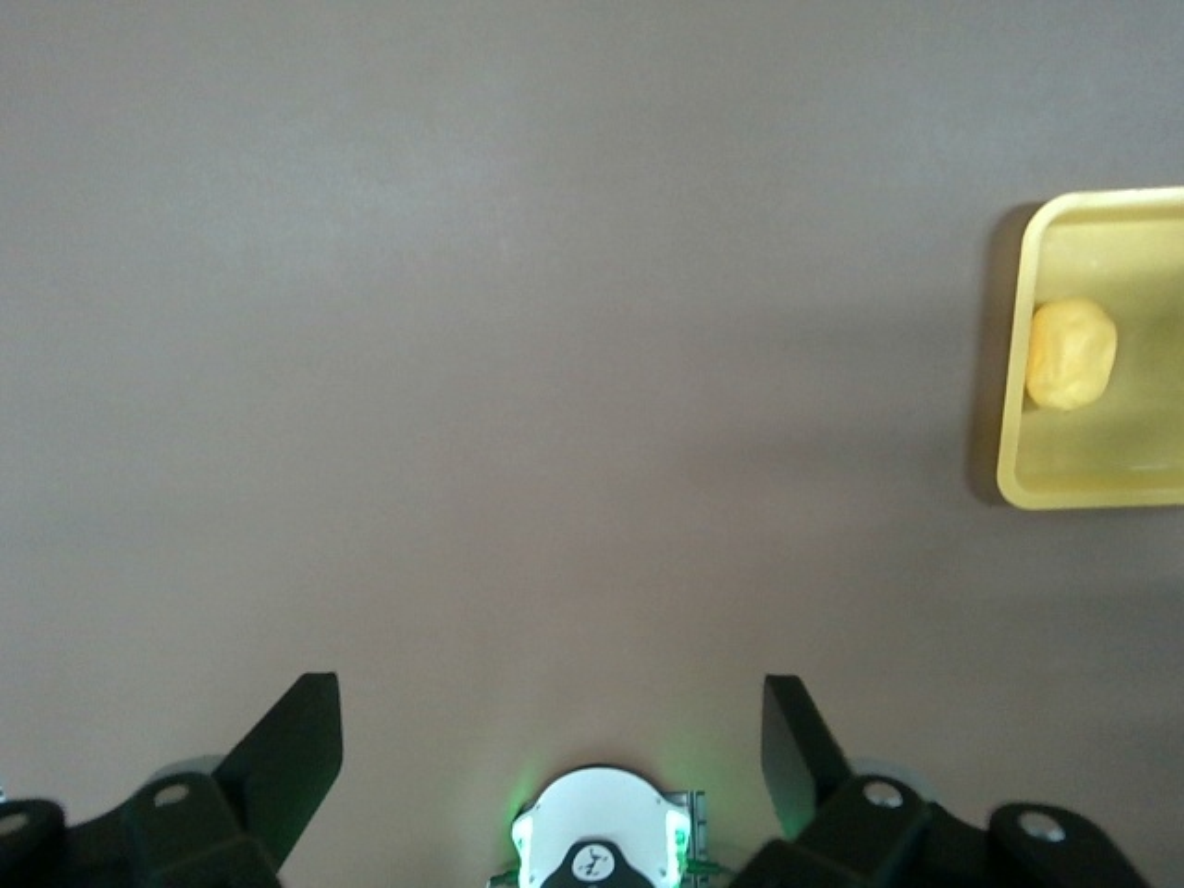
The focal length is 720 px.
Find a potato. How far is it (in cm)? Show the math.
Location: (1073, 352)
Endpoints: (1066, 409), (1077, 299)
Span in pixels = √((1077 - 1066)² + (409 - 299)²) = 111 px
Physical span ≈ 9.0 cm
Depth = focal length × physical span / span in pixels = 720 × 9.0 / 111 = 58.4 cm
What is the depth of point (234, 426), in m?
0.66
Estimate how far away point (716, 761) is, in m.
0.73
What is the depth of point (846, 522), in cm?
65.4
